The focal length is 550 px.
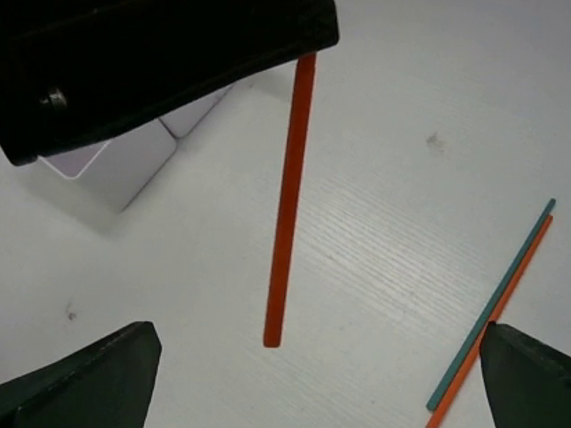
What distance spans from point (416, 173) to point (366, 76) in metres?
0.115

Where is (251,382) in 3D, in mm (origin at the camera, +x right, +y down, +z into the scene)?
(-26, 132, 420)

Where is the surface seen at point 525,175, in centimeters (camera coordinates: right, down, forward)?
(19.2, -3.1, 42.8)

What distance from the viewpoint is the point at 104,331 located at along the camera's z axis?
0.478 m

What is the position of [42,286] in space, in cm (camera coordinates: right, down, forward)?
(-22.7, 6.8, 51.8)

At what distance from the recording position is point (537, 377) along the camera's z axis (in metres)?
0.105

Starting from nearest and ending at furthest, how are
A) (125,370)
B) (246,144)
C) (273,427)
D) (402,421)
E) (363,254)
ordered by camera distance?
(125,370) < (402,421) < (273,427) < (363,254) < (246,144)

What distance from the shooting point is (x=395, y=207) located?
17.67 inches

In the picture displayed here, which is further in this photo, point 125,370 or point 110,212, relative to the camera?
point 110,212

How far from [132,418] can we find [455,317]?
1.030 feet

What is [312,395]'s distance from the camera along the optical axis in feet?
1.319

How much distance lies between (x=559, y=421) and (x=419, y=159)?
381 millimetres

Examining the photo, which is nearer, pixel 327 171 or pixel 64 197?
pixel 327 171

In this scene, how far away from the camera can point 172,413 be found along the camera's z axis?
428 mm

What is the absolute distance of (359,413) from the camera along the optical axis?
387 millimetres

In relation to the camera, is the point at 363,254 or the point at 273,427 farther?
the point at 363,254

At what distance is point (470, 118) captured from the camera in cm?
46.4

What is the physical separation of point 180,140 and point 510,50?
12.41 inches

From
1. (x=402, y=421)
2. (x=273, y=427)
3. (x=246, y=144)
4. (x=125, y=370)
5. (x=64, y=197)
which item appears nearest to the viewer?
(x=125, y=370)

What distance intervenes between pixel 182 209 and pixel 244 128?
3.84 inches

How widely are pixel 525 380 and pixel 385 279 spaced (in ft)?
1.036

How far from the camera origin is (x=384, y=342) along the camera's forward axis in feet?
1.323

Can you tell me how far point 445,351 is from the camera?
15.26 inches
